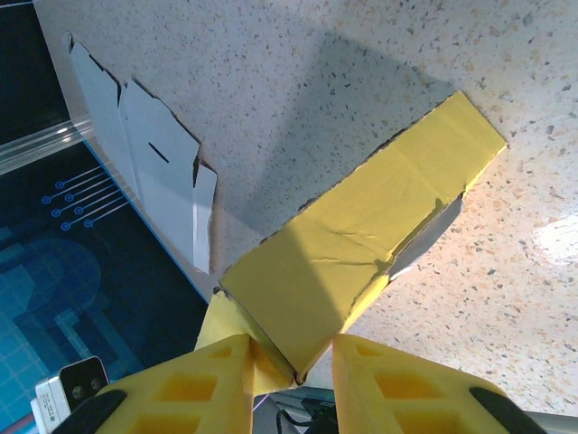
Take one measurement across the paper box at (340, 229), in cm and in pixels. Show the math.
True size ≈ 3.4 cm
Opposite edges: (310, 201), (392, 279)
Apparent size = √((392 − 310)² + (279 − 201)²) = 113 px
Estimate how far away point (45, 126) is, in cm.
77.1
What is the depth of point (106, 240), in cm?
77.3
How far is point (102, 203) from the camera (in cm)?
79.7
